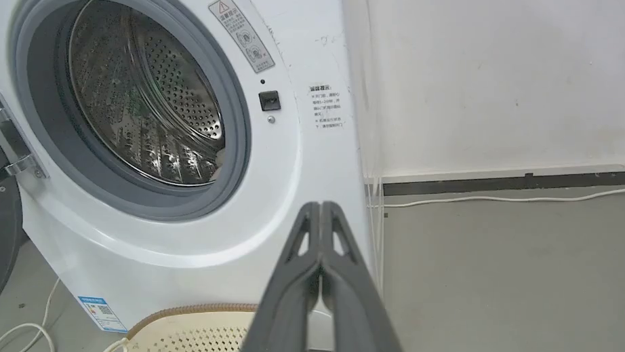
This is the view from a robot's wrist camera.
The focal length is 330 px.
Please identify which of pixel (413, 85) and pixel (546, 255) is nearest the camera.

Pixel (546, 255)

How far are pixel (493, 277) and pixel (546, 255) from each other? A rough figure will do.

0.14 metres

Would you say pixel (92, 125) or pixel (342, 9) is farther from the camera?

Pixel (92, 125)

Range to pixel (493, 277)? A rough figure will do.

0.69 metres

